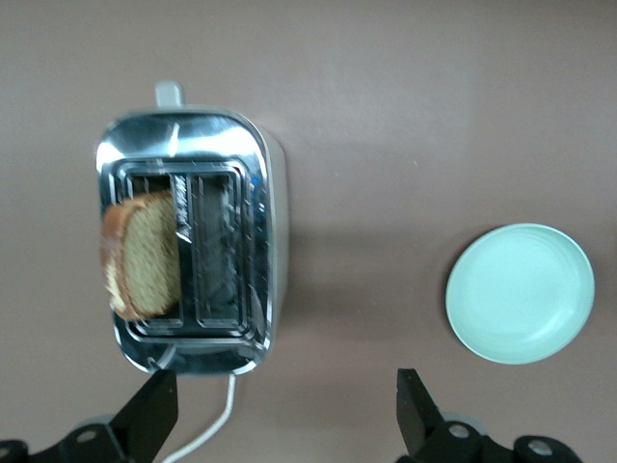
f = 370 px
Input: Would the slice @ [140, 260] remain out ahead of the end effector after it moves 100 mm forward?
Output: Yes.
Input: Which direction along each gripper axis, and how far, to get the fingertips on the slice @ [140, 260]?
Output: Left: 13.2 cm, up: 2.9 cm and forward: 14.6 cm.
